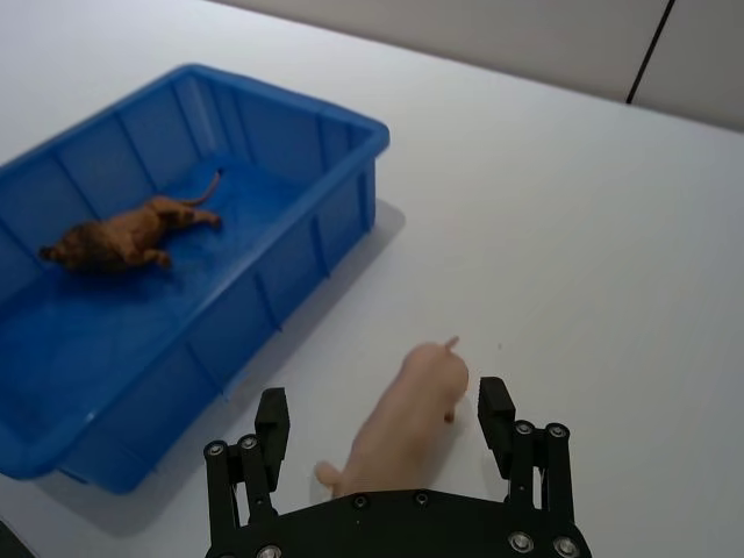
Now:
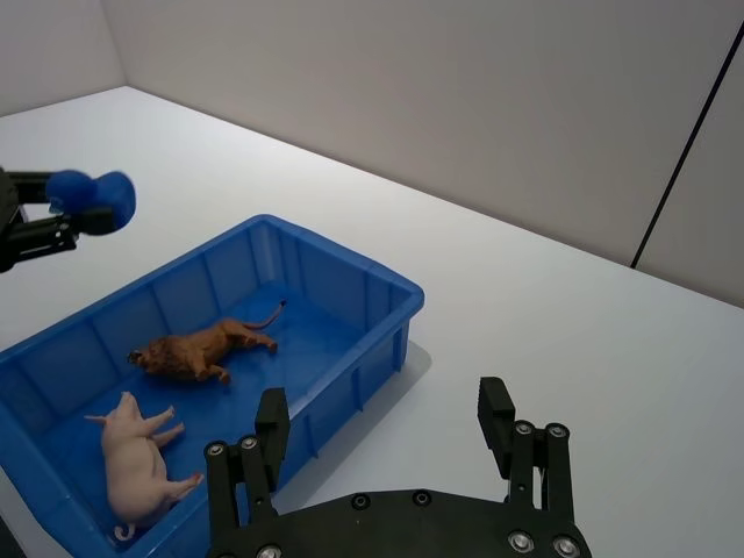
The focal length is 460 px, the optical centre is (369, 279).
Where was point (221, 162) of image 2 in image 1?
[144, 30]
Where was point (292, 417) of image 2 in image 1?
[234, 277]
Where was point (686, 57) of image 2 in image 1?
out of view
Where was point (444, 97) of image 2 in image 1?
out of view
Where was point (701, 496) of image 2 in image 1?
[710, 329]
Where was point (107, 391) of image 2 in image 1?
[27, 288]
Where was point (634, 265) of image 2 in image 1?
[629, 100]
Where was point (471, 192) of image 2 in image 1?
[440, 37]
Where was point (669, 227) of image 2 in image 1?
[672, 46]
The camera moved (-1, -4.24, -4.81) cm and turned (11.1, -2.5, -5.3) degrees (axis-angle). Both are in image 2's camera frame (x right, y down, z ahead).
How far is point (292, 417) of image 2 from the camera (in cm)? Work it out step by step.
Match in image 1: (234, 277)
Lens distortion: small
With the camera's turn undone = (234, 277) rotated by (-11.1, 2.5, 5.3) degrees = (250, 355)
Parallax in y = 355 − 417 = -62 px
Pixels from centre = 355 − 279 = 76 px
Depth = (focal length × move down − pixels from centre × move ahead) / parallax = (460 × (-4.24) − 76 × (-4.81)) / (-62) = (-1950.4 − (-365.56)) / (-62) = -1584.84 / (-62) = 25.6 cm
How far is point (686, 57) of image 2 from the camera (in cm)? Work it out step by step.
Match in image 1: out of view, so can't triangulate
Depth ≈ 36.2 cm
